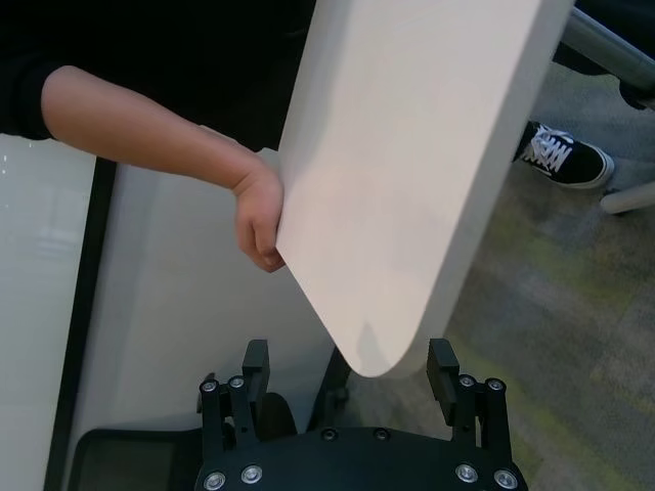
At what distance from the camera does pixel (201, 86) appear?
55.2 centimetres.

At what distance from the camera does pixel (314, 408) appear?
184.2 centimetres.

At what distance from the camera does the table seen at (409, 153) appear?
22.2 centimetres.

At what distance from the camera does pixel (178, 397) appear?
155.7 centimetres.

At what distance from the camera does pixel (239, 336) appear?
157.1 centimetres.

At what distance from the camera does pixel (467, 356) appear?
116.5 centimetres.

